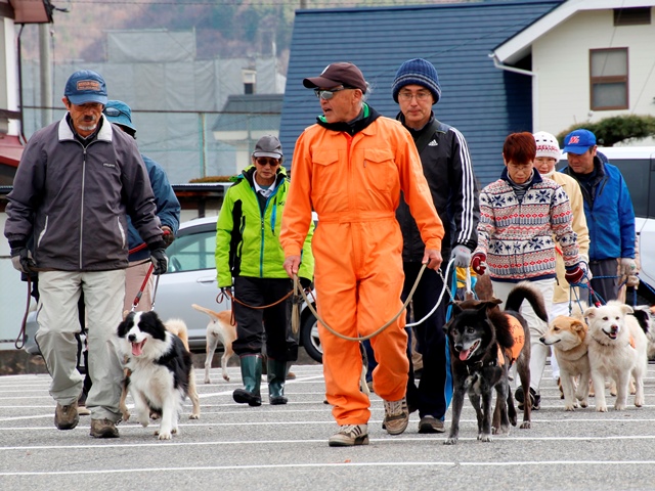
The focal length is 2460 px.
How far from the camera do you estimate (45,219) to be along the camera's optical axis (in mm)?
15930

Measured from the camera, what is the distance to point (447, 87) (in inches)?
2478

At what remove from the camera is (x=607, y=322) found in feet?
61.2

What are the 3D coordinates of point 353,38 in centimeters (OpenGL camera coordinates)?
(70, 552, -6544)

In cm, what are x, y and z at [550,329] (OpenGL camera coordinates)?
(170, -65, -1880)

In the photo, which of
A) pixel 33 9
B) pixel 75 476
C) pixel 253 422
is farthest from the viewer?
pixel 33 9

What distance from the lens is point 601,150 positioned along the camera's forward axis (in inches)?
1227

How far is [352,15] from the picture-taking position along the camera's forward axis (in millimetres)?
66250

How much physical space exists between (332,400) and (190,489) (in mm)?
2988

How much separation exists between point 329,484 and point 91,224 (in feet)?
16.4

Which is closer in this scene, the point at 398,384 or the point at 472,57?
the point at 398,384

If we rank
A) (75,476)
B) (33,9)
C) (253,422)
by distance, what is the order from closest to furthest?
(75,476) < (253,422) < (33,9)

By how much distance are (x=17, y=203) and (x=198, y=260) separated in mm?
15386

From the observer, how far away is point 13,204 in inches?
623

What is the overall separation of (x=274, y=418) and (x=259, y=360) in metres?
2.71

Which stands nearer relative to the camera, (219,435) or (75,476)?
(75,476)

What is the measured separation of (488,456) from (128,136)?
16.3ft

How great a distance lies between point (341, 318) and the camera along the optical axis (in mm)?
14109

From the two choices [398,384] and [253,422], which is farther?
[253,422]

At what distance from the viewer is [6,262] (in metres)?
37.9

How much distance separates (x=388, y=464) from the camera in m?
12.3

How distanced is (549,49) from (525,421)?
44088mm

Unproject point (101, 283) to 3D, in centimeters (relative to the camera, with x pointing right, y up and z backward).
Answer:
(-147, -25, -1598)
